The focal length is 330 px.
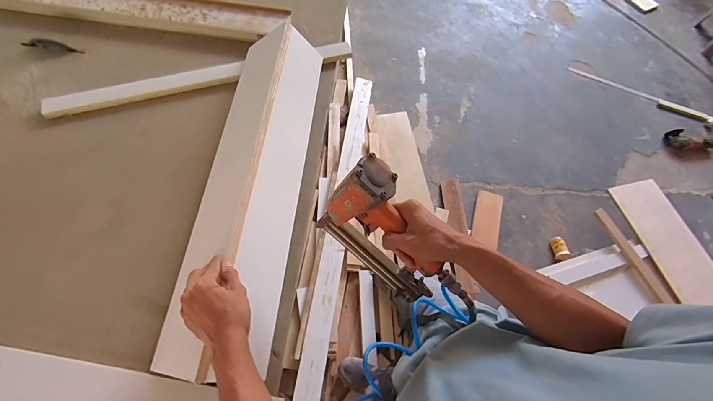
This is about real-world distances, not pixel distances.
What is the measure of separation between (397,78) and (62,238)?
1677mm

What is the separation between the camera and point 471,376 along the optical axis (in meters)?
0.385

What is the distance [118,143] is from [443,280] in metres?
0.738

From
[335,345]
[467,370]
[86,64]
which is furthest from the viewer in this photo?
[335,345]

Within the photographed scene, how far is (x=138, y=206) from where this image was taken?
2.207 ft

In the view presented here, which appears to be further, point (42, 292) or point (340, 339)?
point (340, 339)

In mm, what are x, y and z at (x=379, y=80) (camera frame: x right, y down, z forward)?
(131, -687, 1874)

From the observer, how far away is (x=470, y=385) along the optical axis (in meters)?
0.370

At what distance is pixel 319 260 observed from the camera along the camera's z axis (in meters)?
1.313

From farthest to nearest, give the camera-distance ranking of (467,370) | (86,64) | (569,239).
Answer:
1. (569,239)
2. (86,64)
3. (467,370)

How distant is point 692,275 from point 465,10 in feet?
6.217

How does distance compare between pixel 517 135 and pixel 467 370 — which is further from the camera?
pixel 517 135

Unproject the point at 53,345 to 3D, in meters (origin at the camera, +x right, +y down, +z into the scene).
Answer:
(-0.502, 0.240, 0.542)

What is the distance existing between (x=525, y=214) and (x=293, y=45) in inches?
54.36

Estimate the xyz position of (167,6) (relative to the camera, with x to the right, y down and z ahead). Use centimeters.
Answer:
(-50.6, -52.1, 87.5)

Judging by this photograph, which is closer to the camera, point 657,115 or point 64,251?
point 64,251

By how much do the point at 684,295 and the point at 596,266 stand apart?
1.307 ft

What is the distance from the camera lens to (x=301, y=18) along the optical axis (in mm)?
909

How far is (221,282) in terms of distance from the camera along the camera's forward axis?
48.1cm

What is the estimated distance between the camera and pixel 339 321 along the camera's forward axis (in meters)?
1.287

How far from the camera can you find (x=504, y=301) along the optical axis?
0.441 meters

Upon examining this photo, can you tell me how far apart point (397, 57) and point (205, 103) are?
1.512 metres

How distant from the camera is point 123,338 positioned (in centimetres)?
55.4
